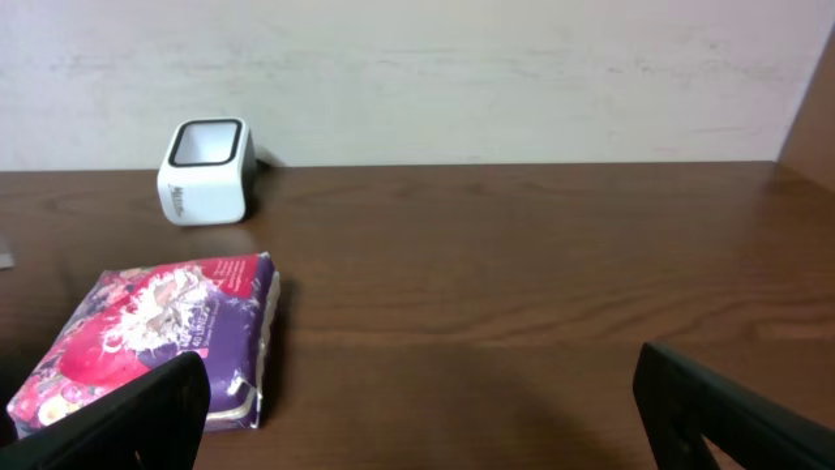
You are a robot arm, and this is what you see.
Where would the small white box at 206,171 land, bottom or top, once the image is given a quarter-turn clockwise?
Top

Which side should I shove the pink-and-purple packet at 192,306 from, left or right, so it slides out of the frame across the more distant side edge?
Left

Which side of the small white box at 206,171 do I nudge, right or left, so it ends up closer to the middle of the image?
Left

